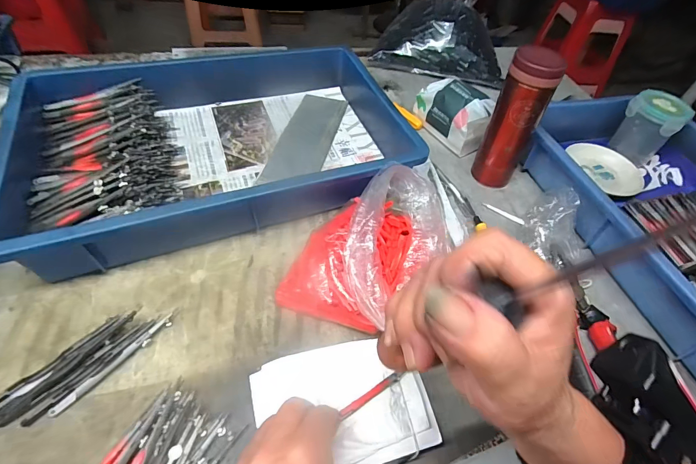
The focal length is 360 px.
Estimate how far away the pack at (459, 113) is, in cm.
57.7
